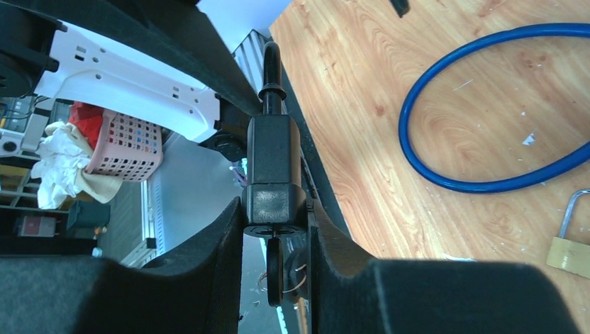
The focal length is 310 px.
I need to know: is the spot at pixel (142,176) over 2000 mm from the camera? Answer yes or no.
Answer: no
How far back is the spot at pixel (64,153) relative to the spot at pixel (559,225), as seen by the camera in millimeters? Just the number.
Answer: 451
How far is the spot at pixel (541,179) from me, looking through this camera in millimeters? Just the number.
Answer: 281
Find the distance between the spot at pixel (274,57) and the camera. [millimeters] Just the number.
Answer: 145
Now determine: the spot at pixel (242,54) or the spot at pixel (99,249), which is farther from the camera?
Answer: spot at pixel (99,249)
how far is the spot at pixel (559,225) from the spot at pixel (142,176) in real life
[millimeters] Just the number.
Answer: 903
What's the length of the vector from the spot at pixel (99,249) to the spot at pixel (541,179) in millimeters? Just the number.
Answer: 4366
